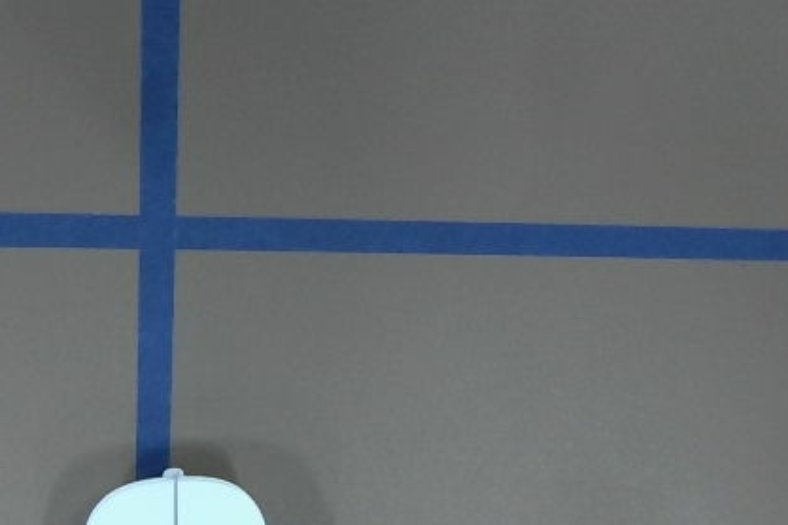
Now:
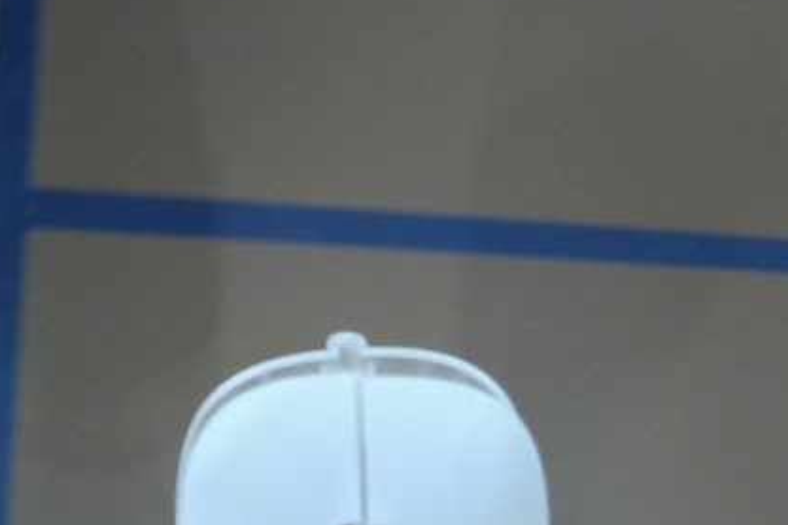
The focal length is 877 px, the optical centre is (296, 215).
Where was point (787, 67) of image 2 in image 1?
out of view
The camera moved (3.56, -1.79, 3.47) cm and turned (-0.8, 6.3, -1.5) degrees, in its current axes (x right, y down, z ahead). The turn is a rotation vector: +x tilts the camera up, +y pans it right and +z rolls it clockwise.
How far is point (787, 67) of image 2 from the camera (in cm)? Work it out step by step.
Same point in image 1: out of view, so can't triangulate
Estimated depth ≈ 23.8 cm
